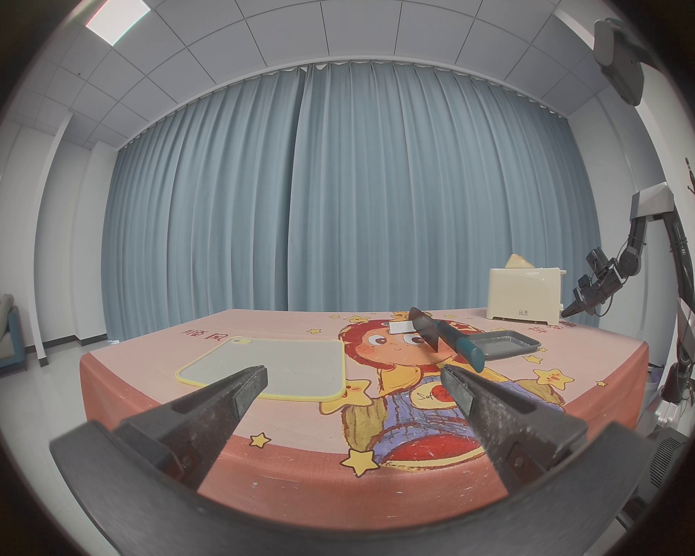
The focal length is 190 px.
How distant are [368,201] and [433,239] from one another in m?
0.48

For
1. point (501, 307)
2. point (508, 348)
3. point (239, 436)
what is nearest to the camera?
point (239, 436)

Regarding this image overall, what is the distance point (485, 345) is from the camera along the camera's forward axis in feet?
1.00

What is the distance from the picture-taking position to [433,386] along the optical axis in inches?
8.21

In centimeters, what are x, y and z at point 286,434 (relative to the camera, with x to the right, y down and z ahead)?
(-5.5, 14.4, 13.7)

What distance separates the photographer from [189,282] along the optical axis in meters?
1.23

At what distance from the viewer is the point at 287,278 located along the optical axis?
112.3 cm

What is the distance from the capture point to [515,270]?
42.7cm

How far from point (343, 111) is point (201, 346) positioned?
1672mm

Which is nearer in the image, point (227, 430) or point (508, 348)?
point (227, 430)

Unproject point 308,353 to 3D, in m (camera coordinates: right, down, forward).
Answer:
(-0.068, 0.136, 0.319)

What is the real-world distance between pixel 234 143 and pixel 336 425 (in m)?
1.88

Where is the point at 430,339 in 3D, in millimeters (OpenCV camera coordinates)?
(159, 119, 332)

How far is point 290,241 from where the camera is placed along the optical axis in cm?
112.8

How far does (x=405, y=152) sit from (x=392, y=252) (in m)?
0.73

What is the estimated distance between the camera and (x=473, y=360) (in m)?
0.19

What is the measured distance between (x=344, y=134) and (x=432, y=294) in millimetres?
1260

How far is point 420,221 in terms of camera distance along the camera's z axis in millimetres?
1126

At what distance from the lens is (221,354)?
291mm

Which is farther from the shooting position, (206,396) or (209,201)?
(209,201)

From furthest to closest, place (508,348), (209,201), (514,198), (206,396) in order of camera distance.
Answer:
(209,201)
(514,198)
(508,348)
(206,396)

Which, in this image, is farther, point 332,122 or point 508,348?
point 332,122

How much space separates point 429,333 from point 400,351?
0.07 m
